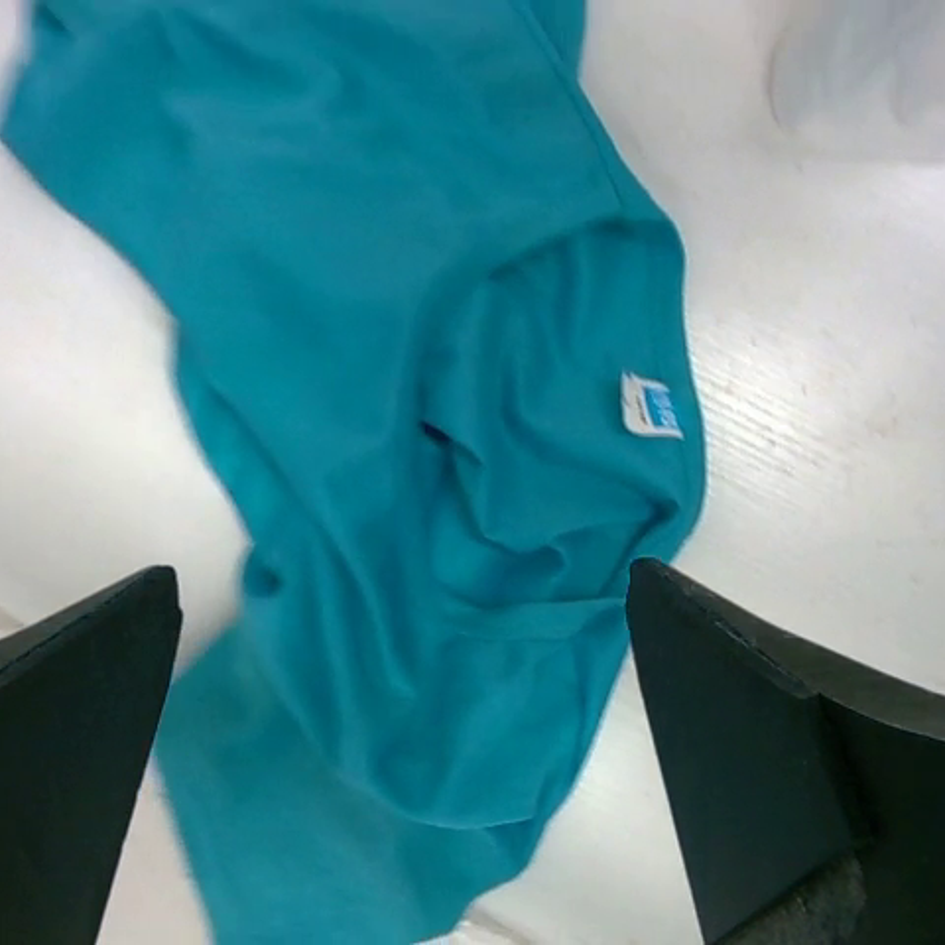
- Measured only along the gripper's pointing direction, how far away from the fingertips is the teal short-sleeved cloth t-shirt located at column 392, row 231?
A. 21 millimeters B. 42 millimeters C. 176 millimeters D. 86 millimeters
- C. 176 millimeters
